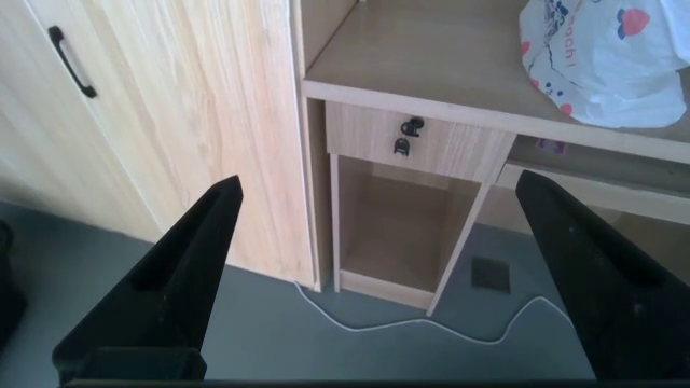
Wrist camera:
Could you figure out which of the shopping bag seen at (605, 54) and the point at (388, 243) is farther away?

the point at (388, 243)

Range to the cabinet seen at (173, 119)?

approximately 618 millimeters

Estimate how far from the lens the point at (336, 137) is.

approximately 575 millimeters

